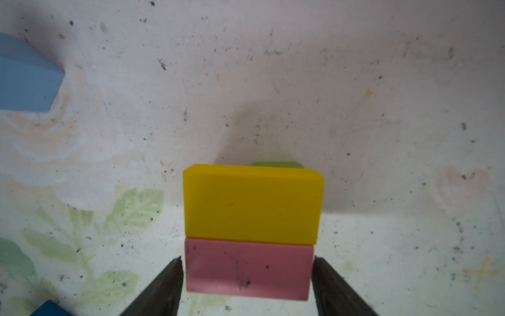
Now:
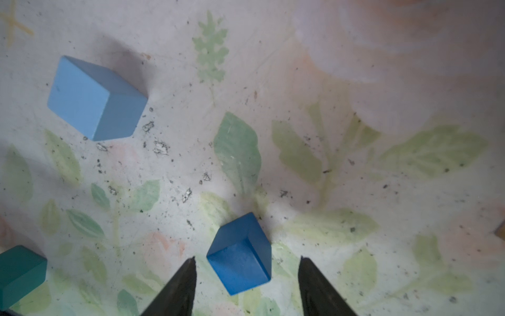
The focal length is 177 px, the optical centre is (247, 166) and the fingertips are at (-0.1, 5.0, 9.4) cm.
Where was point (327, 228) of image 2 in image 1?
[107, 290]
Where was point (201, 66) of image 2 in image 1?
out of view
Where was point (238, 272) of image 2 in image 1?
out of view
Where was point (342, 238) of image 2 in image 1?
[121, 293]
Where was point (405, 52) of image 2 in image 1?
[70, 155]
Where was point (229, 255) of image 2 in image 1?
out of view
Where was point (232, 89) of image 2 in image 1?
out of view
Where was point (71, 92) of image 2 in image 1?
out of view
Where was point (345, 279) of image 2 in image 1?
out of view
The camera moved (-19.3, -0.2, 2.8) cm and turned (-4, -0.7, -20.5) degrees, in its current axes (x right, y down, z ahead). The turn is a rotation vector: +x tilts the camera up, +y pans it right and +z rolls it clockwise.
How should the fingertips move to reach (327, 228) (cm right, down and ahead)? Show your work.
In image 1: (107, 290)
Lens distortion: small
Without the rotation = (107, 290) rotated by (4, 0.7, 20.5) degrees = (84, 219)
Disparity in x = 84 - 327 = -243 px
Pixels from centre = 84 - 247 = -163 px
Depth = (focal length * move right - pixels from centre * move ahead) / disparity = (177 * (-19.3) - (-163) * 2.8) / (-243) = (-3416.1 - (-456.4)) / (-243) = -2959.7 / (-243) = 12.2 cm
Right of the camera ~ 5.5 cm
Down from the camera ~ 4.0 cm
From the fingertips = (right, down, depth) - fingertips = (5.5, 4.0, 12.2) - (-0.1, 5.0, 9.4) = (5.6, -1.0, 2.8) cm
If I closed now, would that point be between the fingertips? no
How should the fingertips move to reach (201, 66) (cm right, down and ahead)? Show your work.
In image 1: out of view, so can't triangulate
Estimated depth ~ 10.9 cm
Right of the camera ~ -2.9 cm
Down from the camera ~ -5.8 cm
From the fingertips = (right, down, depth) - fingertips = (-2.9, -5.8, 10.9) - (-0.1, 5.0, 9.4) = (-2.8, -10.8, 1.5) cm
If I closed now, would that point be between the fingertips? no
